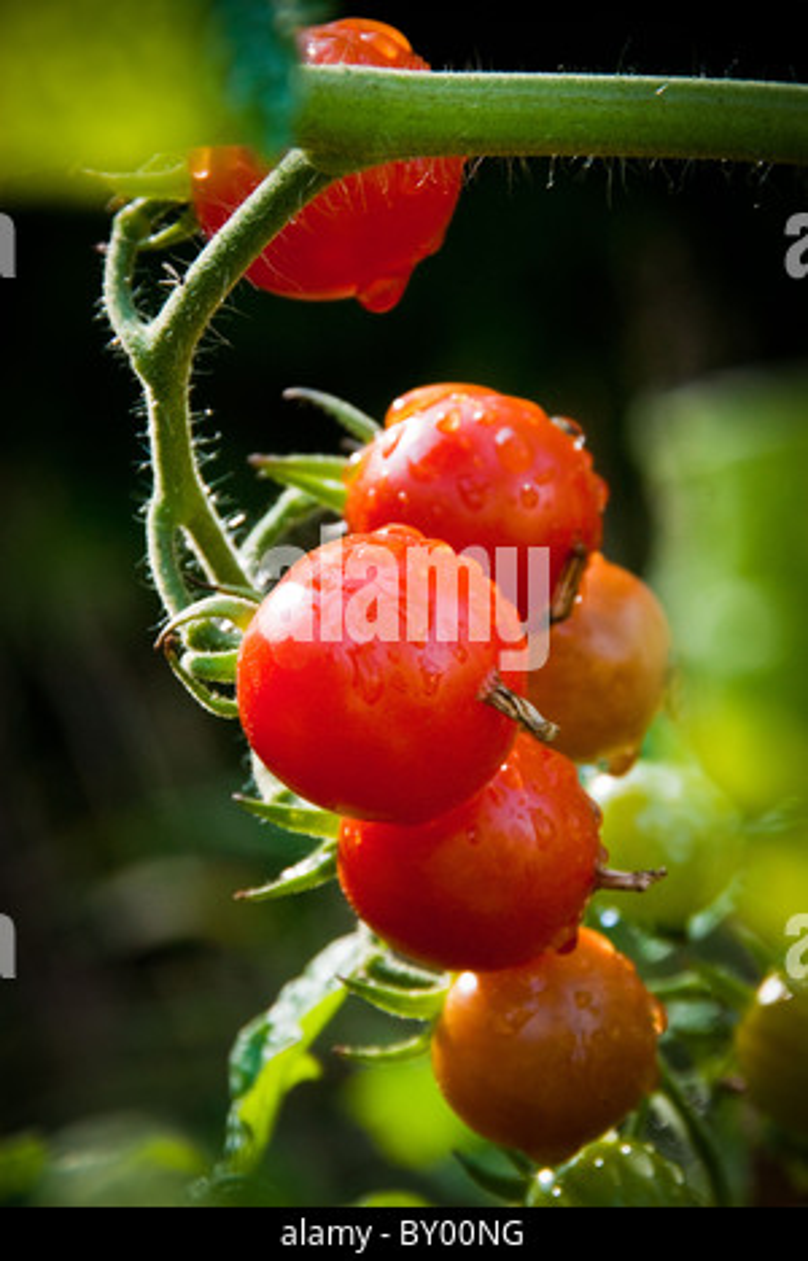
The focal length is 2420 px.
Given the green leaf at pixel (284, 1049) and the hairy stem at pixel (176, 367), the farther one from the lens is the green leaf.
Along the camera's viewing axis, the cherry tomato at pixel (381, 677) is 21.0 centimeters out.
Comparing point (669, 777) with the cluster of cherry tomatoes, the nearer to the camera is the cluster of cherry tomatoes.
